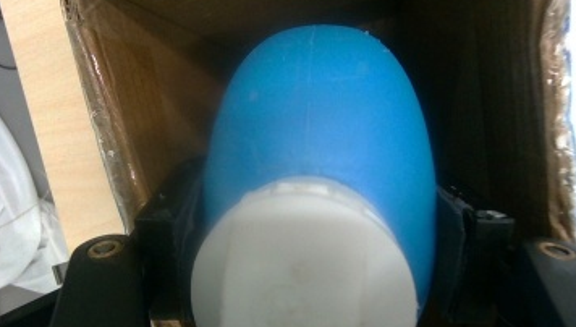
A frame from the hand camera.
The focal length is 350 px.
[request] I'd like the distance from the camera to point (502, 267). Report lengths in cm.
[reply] 8 centimeters
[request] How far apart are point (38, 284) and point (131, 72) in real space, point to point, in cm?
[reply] 133 centimeters
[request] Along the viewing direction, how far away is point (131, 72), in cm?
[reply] 9 centimeters
